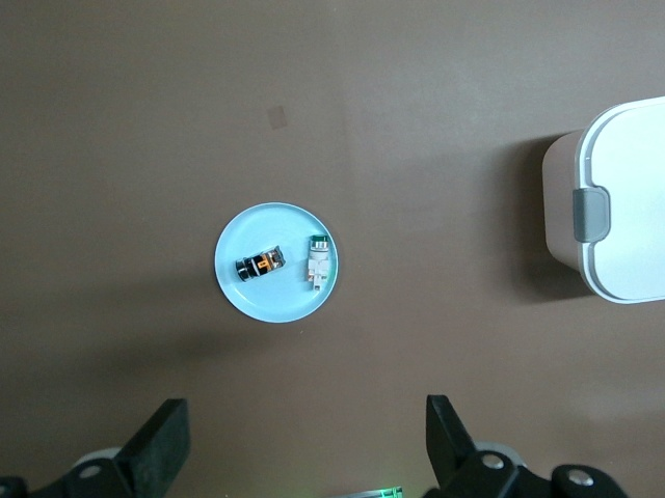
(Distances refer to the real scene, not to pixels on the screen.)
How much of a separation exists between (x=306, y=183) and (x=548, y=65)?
39.2cm

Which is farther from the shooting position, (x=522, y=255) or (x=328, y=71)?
(x=522, y=255)

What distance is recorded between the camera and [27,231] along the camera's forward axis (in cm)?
60.5

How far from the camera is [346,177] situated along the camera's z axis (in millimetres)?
603

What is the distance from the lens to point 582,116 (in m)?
0.594

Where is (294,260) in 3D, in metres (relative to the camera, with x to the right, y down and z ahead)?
(-0.064, 0.012, 0.622)

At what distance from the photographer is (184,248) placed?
61.5 cm

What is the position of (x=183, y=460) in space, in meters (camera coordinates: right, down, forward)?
(-0.054, 0.074, 0.142)

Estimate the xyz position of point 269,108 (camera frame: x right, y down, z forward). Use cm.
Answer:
(-9.6, -21.0, 58.2)

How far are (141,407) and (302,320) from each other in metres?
0.307

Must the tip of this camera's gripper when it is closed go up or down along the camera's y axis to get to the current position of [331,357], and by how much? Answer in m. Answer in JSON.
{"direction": "down", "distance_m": 0.107}

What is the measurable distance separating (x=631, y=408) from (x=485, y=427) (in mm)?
250

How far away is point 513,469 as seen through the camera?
0.101 m

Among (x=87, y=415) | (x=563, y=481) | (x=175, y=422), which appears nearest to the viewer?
(x=563, y=481)

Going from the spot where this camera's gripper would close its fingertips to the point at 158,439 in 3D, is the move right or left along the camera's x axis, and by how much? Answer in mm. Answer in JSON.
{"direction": "left", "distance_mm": 45}

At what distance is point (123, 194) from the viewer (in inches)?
23.56

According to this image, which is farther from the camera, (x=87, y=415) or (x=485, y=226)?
(x=87, y=415)

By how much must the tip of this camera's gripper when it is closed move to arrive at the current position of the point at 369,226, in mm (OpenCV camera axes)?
(61, -103, 452)

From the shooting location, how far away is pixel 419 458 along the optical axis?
69.0 centimetres

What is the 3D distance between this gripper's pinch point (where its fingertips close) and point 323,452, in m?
0.590

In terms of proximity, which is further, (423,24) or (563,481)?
(423,24)

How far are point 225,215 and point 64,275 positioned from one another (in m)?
0.270

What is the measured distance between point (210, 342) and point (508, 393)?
50.0 cm

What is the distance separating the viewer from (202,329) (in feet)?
2.097

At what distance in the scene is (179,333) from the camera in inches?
25.18

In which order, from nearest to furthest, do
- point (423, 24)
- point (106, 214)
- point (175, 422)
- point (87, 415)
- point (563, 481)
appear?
point (563, 481)
point (175, 422)
point (423, 24)
point (106, 214)
point (87, 415)

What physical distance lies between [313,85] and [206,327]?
40.4cm
